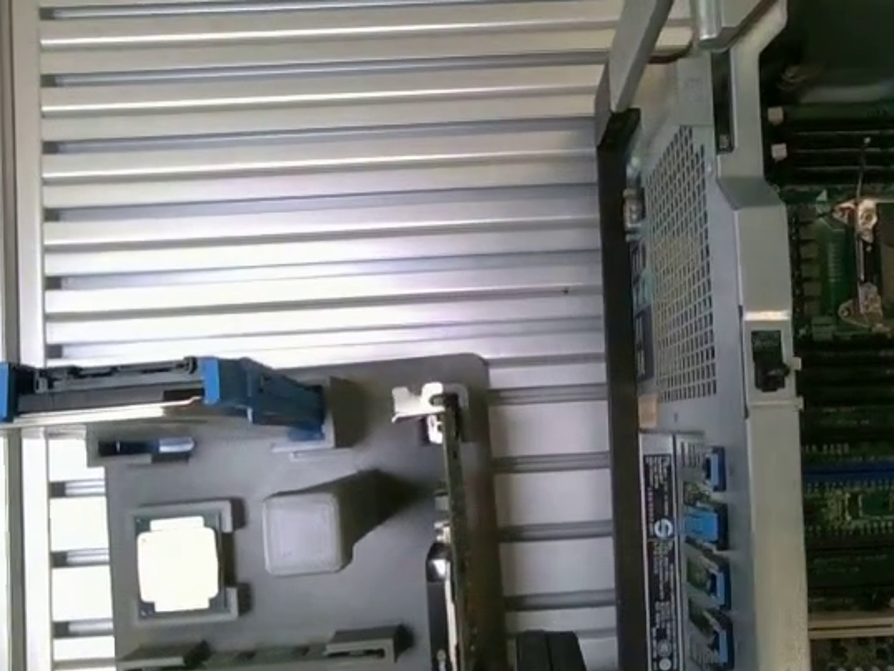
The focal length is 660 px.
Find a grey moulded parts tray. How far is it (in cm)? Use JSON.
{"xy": [321, 618], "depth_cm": 36.1}
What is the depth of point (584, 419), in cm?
37.7
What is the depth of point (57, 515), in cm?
37.3
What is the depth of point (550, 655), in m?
0.129
